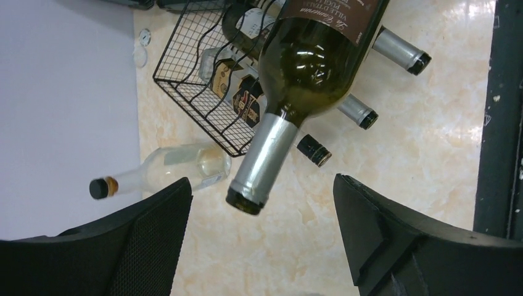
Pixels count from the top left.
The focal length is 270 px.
> 40 centimetres forward along the gripper axis — would that still leave it short of the black bottle cap at column 416, row 69? Answer yes or no.
no
> Tell me the sideways offset of the brown label at column 345, row 15 relative to the end effector. No need to be exact.
right 5 centimetres
> To get my fingers lined up with the black bottle cap at column 416, row 69, which way and how far do I move sideways? No need to be exact.
right 19 centimetres
